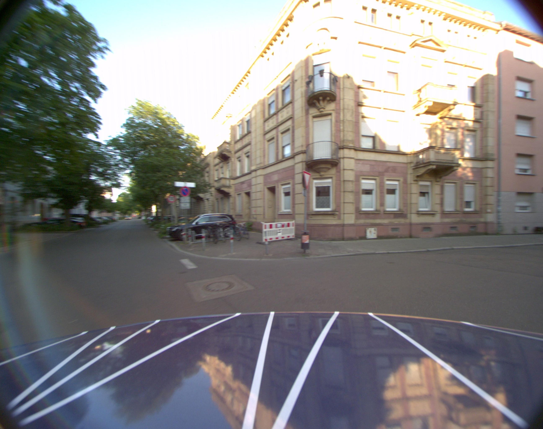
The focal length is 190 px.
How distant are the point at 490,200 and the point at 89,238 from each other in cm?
2913

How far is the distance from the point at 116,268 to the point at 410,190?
583 inches

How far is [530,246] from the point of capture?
10112 mm

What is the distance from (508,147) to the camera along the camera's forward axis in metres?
13.2

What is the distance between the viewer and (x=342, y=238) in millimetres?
10436

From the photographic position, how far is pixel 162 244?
463 inches

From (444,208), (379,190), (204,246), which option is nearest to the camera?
(204,246)

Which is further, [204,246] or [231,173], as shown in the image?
[231,173]

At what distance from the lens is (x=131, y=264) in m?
6.87

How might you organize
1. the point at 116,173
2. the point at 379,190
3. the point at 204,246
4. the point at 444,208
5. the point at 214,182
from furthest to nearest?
the point at 116,173 → the point at 214,182 → the point at 444,208 → the point at 379,190 → the point at 204,246

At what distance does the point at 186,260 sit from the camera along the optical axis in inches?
293

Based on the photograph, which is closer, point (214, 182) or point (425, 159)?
point (425, 159)

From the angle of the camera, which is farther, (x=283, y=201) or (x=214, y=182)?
(x=214, y=182)

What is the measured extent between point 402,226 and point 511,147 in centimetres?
1060

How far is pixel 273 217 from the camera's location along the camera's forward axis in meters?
14.9

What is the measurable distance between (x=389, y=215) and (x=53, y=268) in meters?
15.2

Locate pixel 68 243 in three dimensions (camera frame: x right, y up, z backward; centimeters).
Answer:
(-1313, -175, -1228)

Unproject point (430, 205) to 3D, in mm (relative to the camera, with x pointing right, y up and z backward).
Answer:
(9888, 680, -11908)

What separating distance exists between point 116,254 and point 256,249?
643 centimetres

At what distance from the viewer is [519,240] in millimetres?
11683

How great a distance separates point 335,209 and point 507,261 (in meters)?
6.50

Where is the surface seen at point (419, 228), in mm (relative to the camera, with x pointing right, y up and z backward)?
(8892, -710, -11507)

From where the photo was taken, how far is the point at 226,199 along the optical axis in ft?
67.5
